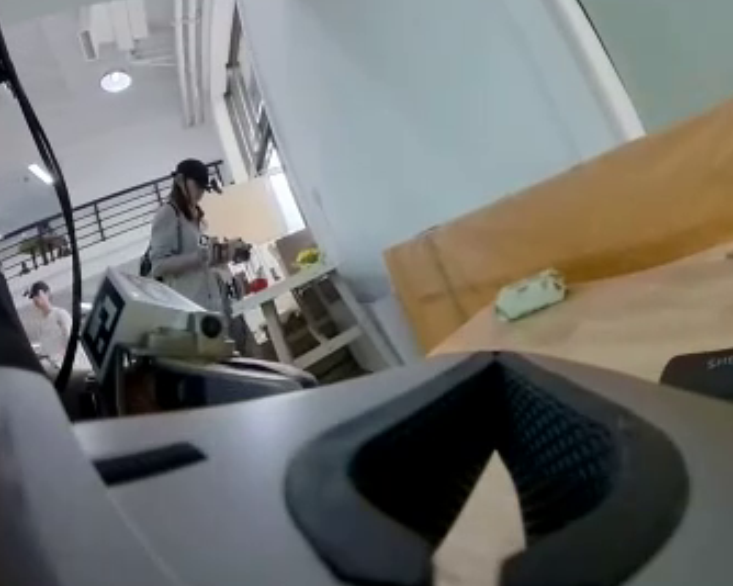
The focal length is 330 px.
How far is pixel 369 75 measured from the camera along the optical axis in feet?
3.814

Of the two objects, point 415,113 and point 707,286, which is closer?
point 707,286

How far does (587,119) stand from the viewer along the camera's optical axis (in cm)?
53.2

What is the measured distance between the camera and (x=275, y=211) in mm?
3270

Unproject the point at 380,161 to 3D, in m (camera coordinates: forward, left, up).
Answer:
(1.364, -0.038, 0.551)

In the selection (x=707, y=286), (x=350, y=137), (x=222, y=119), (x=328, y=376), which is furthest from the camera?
(x=222, y=119)

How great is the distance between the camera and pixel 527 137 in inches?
27.47

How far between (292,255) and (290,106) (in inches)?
40.67

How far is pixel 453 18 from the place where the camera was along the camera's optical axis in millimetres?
704

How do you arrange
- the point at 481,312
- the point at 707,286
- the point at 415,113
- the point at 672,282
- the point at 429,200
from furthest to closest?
the point at 429,200 → the point at 415,113 → the point at 481,312 → the point at 672,282 → the point at 707,286

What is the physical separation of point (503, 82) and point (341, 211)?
1360mm

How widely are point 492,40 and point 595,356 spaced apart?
786 millimetres

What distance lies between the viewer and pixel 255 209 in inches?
126.06

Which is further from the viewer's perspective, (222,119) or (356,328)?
(222,119)

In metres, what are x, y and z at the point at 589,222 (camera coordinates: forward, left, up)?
(0.617, -0.492, 0.138)

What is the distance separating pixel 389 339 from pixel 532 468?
152.4cm

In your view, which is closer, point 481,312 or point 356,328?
point 481,312

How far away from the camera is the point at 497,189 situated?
882mm

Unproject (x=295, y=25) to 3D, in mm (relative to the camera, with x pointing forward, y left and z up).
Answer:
(1547, 524, 1416)

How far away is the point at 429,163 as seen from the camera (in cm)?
109.6

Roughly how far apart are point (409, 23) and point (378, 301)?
1180 millimetres

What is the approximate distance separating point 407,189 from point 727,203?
3.604 ft

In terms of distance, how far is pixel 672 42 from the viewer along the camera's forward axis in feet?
1.144
